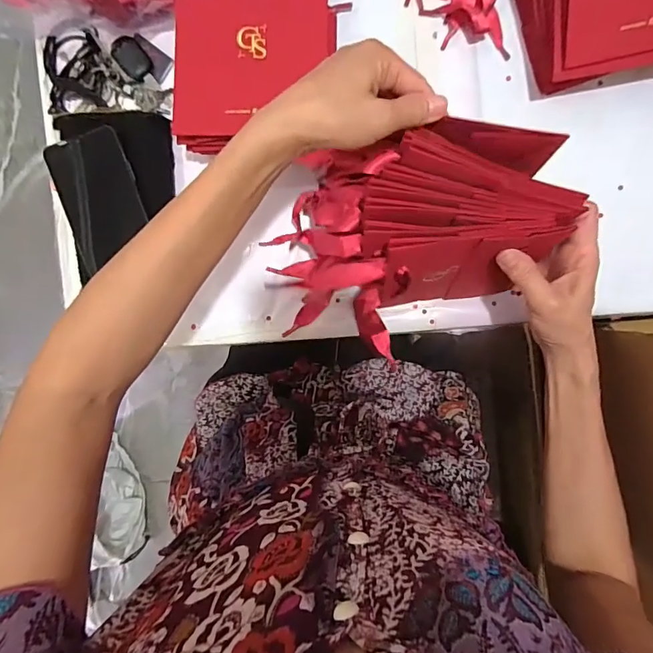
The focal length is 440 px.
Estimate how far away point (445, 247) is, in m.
0.32
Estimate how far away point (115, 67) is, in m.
0.44
